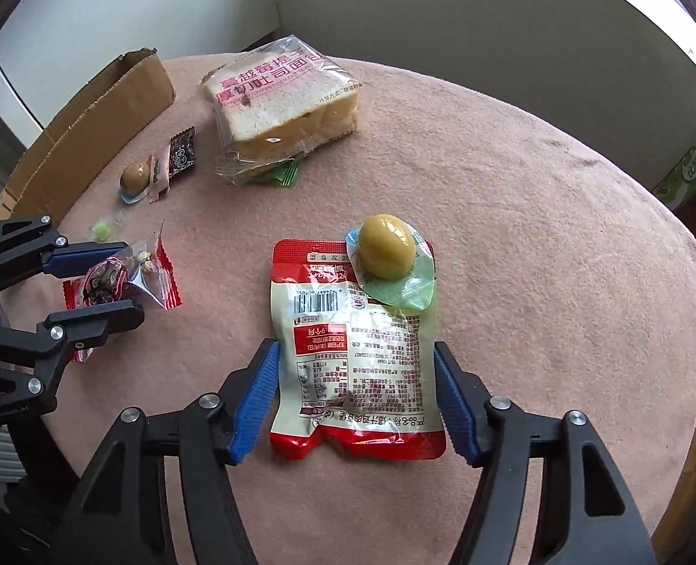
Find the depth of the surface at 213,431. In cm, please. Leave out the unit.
6.2
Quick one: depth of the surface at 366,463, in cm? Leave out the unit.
9.6
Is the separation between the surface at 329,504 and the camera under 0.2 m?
yes
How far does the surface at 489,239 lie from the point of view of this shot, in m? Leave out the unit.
0.126
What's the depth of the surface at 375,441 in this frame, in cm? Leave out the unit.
9.0
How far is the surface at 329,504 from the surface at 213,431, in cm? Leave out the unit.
6.4
